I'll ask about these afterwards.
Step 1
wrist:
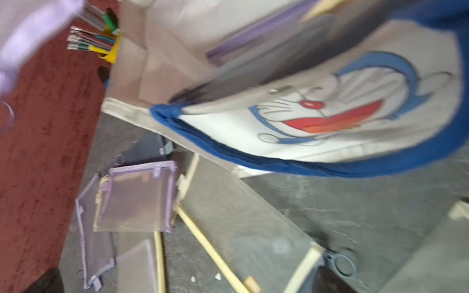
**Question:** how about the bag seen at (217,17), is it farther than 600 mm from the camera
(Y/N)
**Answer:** N

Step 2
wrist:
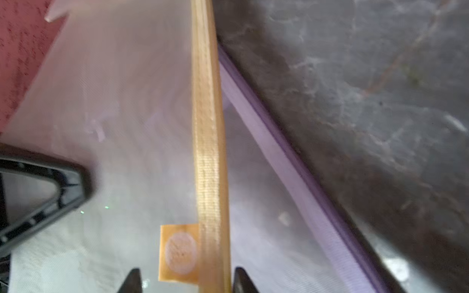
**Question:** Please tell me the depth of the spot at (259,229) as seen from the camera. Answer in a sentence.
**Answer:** From the lens, the spot at (259,229) is about 161 mm away.

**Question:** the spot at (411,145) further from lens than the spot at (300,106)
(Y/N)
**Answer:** N

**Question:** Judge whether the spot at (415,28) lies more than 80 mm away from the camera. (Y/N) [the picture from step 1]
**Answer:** Y

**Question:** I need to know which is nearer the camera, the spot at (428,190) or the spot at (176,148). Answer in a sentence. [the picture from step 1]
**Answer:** Comparing the spot at (428,190) with the spot at (176,148), the nearer to the camera is the spot at (428,190).

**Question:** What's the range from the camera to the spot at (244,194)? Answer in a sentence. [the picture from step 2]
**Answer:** The distance from the camera to the spot at (244,194) is 166 mm.

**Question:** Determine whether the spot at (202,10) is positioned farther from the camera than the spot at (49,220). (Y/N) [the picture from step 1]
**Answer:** N

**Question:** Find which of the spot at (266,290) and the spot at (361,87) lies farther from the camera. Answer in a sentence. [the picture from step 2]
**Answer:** Between the spot at (266,290) and the spot at (361,87), the more distant from the lens is the spot at (266,290).

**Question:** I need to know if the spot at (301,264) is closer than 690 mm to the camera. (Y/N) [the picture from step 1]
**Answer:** Y

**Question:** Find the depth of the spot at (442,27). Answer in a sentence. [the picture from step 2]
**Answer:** The depth of the spot at (442,27) is 106 mm.

